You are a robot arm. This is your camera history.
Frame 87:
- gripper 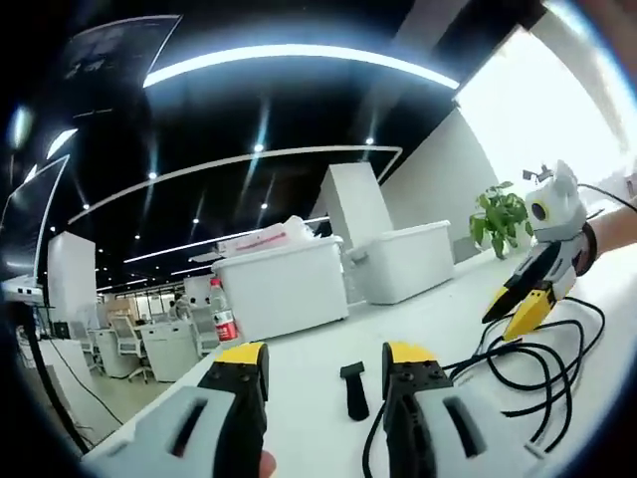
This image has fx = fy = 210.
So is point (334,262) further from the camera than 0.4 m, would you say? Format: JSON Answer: {"answer": true}
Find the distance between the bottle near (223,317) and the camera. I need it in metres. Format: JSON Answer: {"answer_m": 0.53}
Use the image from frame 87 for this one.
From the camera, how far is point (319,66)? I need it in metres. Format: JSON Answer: {"answer_m": 1.60}
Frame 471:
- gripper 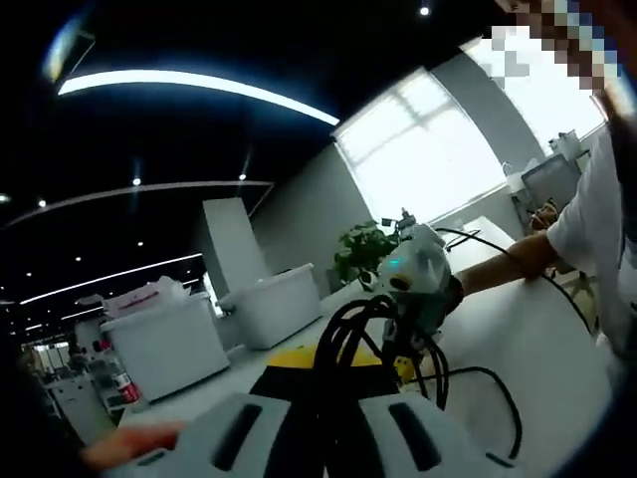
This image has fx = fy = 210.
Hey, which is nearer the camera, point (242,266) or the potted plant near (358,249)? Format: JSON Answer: {"answer": "potted plant near (358,249)"}
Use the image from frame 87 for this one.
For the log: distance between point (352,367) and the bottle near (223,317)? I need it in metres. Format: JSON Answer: {"answer_m": 0.43}
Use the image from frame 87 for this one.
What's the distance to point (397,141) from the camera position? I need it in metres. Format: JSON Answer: {"answer_m": 3.04}
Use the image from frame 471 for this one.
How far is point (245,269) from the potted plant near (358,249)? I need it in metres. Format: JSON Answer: {"answer_m": 2.29}
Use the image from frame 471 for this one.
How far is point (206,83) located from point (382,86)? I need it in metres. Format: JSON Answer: {"answer_m": 2.08}
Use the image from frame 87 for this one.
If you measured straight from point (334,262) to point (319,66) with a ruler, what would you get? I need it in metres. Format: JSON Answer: {"answer_m": 2.10}
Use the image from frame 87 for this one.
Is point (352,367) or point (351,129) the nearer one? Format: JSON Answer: {"answer": "point (352,367)"}
